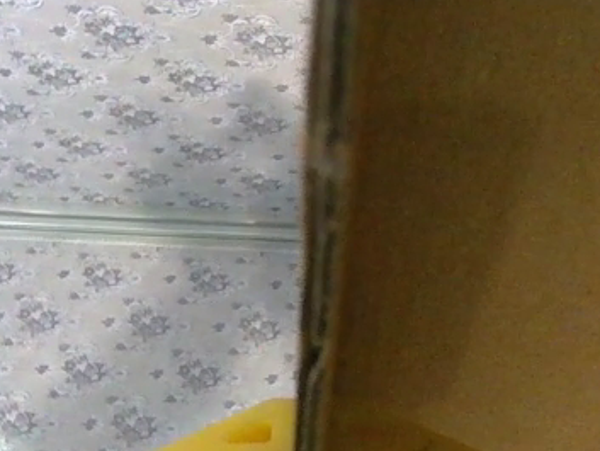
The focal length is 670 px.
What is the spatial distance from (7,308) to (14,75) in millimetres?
306

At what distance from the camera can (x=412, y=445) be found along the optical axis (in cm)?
7.8

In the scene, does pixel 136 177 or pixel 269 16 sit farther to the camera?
pixel 136 177

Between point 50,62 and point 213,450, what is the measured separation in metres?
0.592

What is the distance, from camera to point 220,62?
0.592 metres

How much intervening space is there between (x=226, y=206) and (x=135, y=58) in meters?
0.271

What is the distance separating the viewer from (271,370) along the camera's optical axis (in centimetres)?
77.2

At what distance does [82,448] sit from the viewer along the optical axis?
0.721m

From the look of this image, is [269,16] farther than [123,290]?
No

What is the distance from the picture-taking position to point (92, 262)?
824 mm

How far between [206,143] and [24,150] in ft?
0.670

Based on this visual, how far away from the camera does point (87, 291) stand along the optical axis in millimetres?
806

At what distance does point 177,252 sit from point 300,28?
1.245ft

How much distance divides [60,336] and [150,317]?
104mm

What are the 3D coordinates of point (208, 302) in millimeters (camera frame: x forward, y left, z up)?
(807, 110, -91)

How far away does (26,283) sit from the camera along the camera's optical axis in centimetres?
80.7

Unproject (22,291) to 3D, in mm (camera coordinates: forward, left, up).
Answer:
(802, 333, -79)

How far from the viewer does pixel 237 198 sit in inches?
31.59

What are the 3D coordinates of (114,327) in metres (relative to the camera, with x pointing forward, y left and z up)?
(0.787, 0.217, -0.118)

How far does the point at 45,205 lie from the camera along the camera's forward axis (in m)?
0.825
